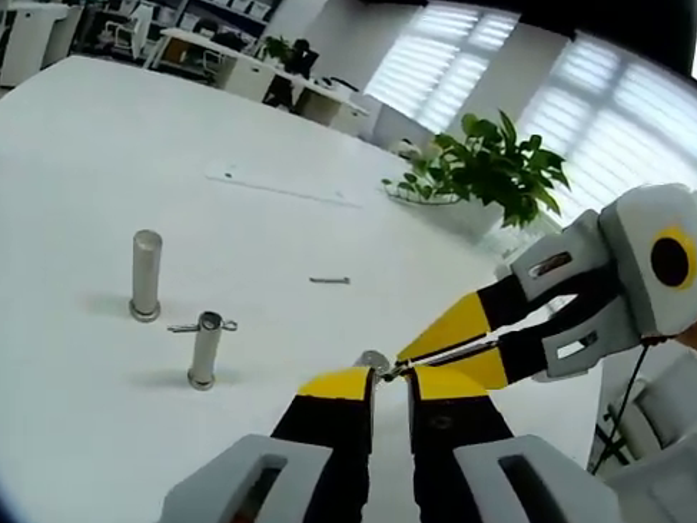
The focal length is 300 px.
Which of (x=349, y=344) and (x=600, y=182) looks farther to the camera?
(x=600, y=182)

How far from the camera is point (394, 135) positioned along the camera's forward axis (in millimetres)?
1619

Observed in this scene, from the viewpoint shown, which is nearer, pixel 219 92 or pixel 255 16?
pixel 219 92

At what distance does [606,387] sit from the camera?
5.034 feet

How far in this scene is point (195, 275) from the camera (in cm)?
24.2

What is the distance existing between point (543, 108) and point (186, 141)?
9.338 feet

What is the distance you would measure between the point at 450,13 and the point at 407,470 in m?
4.60

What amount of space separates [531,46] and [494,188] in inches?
109.06

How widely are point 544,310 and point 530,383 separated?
0.38m

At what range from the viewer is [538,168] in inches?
27.01

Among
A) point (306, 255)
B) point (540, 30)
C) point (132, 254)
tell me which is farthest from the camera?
point (540, 30)

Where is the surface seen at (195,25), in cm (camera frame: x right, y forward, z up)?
(-248.3, 309.5, 341.5)

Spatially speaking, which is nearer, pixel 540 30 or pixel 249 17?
pixel 540 30

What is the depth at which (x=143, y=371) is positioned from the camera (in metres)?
0.15

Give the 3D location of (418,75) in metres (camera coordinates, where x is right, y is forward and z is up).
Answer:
(0.838, 3.245, 2.349)

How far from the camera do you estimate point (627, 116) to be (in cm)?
147.4

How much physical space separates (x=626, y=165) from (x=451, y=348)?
8.703 ft

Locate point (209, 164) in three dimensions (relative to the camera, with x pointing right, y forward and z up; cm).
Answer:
(-21.1, 40.4, 13.9)

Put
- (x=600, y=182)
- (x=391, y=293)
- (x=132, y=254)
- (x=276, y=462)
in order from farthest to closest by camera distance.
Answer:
(x=600, y=182), (x=391, y=293), (x=132, y=254), (x=276, y=462)

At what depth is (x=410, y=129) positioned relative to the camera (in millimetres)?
1651

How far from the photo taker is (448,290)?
0.47m

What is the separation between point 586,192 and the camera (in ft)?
5.98

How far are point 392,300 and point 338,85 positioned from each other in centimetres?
369.8
